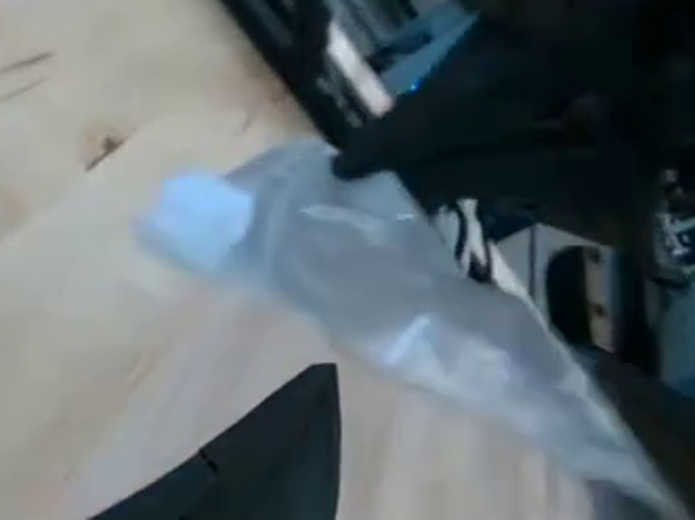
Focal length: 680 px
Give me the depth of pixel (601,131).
17.6 cm
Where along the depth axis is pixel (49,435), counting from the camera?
25.4 cm
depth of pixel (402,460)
43.2 cm
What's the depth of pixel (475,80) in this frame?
17.4 cm
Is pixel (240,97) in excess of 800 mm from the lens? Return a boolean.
false
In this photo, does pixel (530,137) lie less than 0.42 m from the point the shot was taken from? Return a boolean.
true
